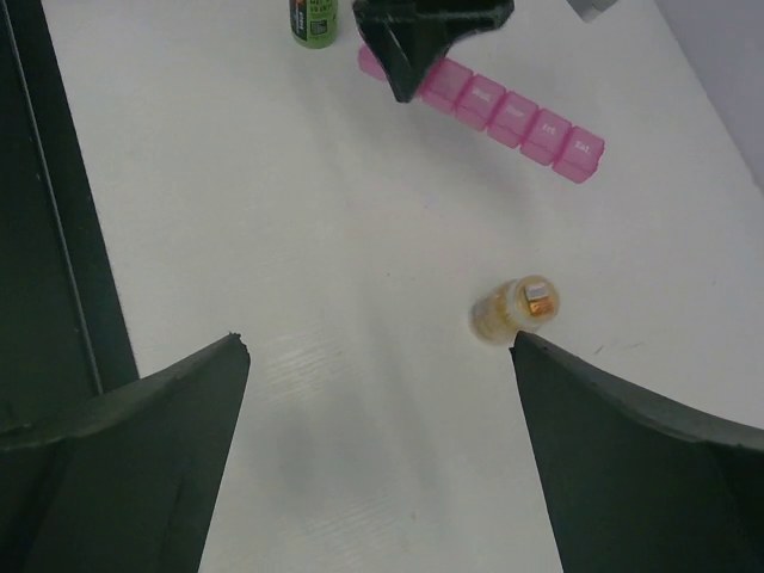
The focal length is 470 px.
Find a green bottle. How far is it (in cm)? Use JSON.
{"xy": [312, 20], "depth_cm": 46.4}
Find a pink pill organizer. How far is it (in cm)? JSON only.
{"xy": [481, 104], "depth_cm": 33.8}
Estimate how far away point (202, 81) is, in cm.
47.2
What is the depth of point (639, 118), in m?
0.550
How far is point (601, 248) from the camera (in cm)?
49.5
